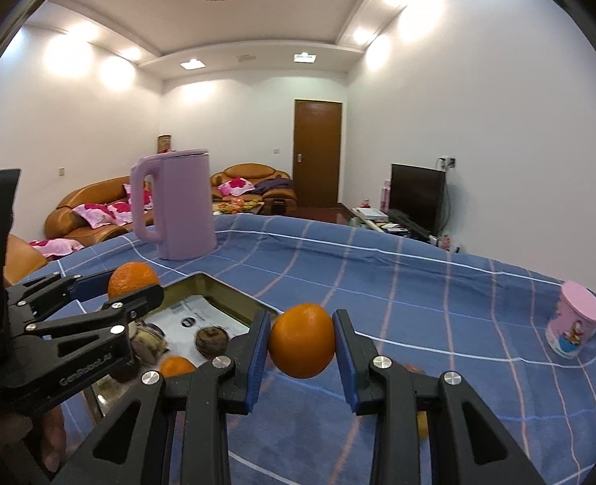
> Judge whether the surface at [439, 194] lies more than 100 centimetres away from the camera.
yes
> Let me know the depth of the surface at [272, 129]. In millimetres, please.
about 3997 millimetres
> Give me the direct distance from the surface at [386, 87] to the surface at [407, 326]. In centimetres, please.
about 289.4 centimetres
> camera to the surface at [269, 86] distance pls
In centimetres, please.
about 373.1 centimetres
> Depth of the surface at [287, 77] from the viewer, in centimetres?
about 369.9 centimetres
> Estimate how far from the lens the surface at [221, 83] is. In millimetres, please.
about 3627 millimetres
